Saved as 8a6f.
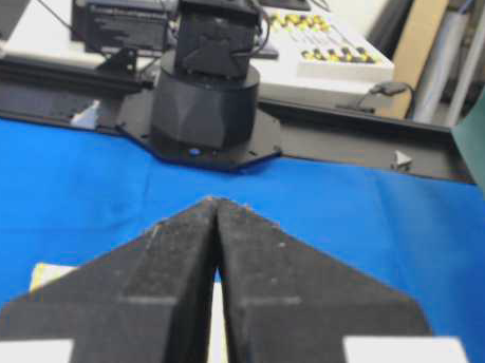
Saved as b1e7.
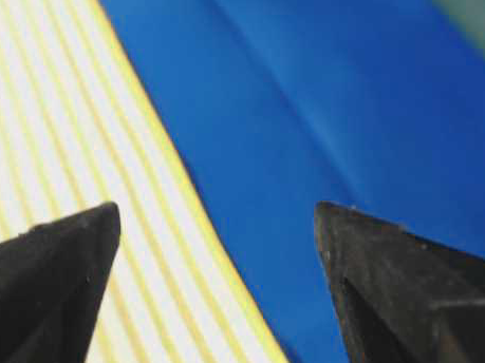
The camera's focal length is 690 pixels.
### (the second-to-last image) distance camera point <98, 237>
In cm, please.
64.0

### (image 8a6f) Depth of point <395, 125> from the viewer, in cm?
97.8

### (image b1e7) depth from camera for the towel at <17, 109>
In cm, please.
41.1

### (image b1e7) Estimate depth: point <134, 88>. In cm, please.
42.0

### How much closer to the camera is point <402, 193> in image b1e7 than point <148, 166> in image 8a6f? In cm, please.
40.0

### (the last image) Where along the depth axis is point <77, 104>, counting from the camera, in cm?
41.2

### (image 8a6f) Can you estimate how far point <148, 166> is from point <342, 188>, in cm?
22.8

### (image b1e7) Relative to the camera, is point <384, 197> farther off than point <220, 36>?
No.

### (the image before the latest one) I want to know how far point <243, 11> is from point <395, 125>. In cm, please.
37.2

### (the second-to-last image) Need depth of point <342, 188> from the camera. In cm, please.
81.0

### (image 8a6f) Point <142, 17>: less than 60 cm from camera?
No.

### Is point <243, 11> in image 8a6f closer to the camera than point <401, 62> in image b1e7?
No.

